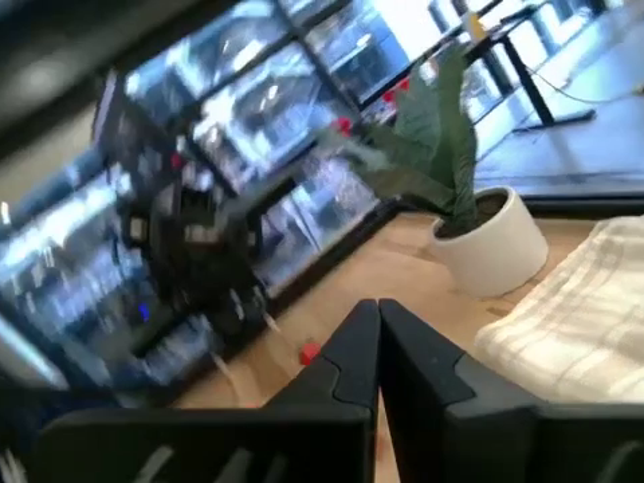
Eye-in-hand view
On the wrist camera, does the arm need to shift up or down to be pointed dead at the white cloth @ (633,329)?
A: up
B: down
Answer: B
Along the approach axis only, how far from the fingertips to the white cloth?
A: 34.7 inches
B: 10.1 inches
C: 18.7 inches
D: 5.5 inches
Answer: D
What lateral offset do the fingertips have to make up to be aligned with the white cloth?
A: 6.8 inches left
B: 6.8 inches right
Answer: B
